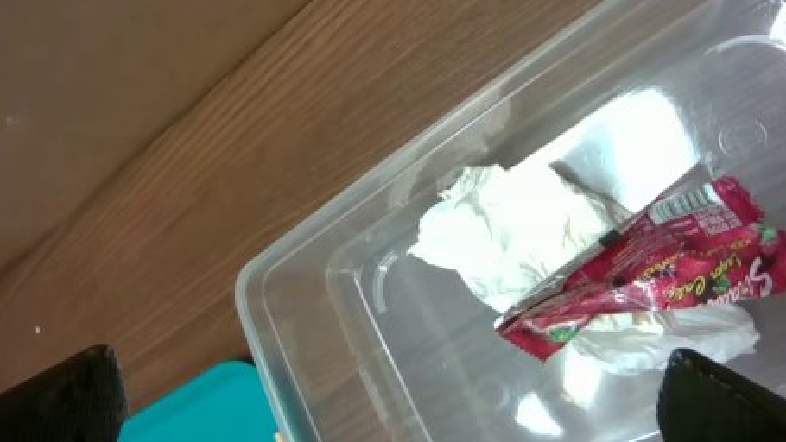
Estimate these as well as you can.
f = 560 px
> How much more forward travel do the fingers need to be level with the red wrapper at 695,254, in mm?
139 mm
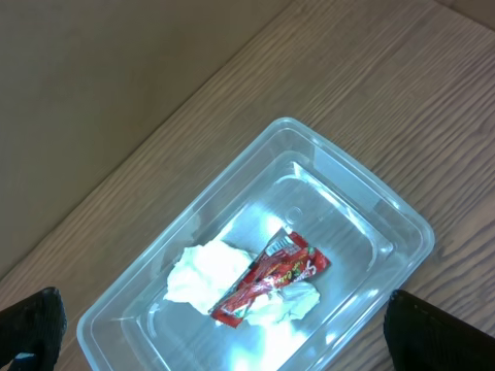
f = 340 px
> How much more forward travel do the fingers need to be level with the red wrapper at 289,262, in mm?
223 mm
